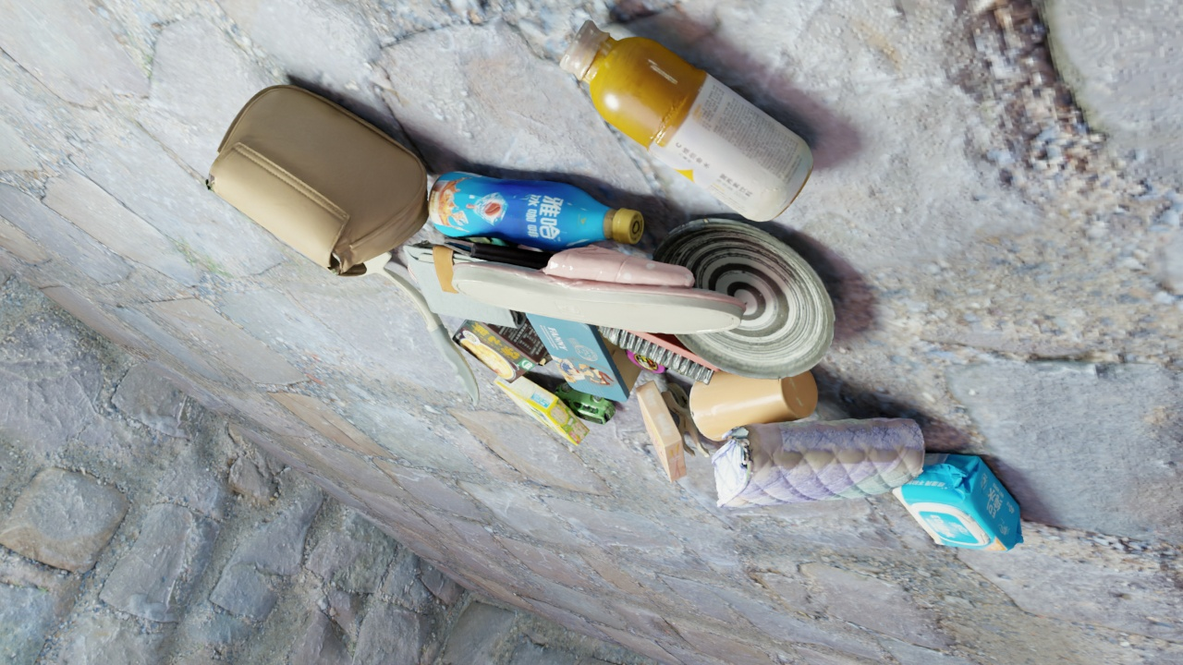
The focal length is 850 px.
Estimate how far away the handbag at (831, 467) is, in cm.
87.7
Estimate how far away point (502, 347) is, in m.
1.080
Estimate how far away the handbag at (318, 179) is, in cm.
84.0
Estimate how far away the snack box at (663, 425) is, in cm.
106.6
